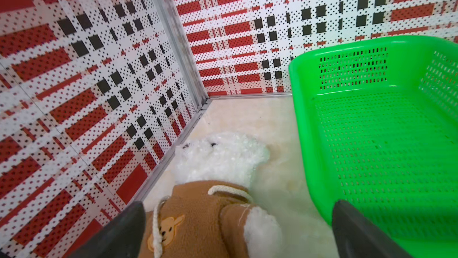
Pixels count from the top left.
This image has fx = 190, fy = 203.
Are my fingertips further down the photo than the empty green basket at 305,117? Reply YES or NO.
YES
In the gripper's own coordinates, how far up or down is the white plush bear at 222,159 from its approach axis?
down: 88 mm
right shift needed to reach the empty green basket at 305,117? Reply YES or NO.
YES
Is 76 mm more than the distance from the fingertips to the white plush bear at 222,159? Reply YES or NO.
NO
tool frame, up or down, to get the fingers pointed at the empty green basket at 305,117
down
